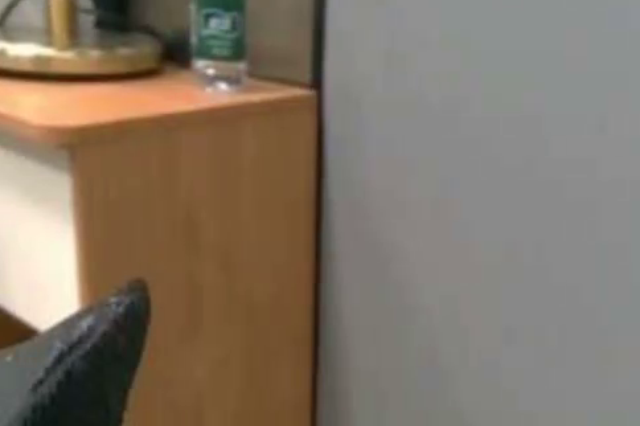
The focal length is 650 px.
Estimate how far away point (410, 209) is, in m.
0.72
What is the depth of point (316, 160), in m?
0.78
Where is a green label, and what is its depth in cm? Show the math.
Pixel: (218, 40)
Endpoints: (193, 27), (245, 27)
Size in pixels = 245 - 193 = 52 px
True size: about 5.4 cm
Distance from the camera = focal length * true size / size in pixels = 650 * 5.4 / 52 = 67.5 cm
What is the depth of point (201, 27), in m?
0.68
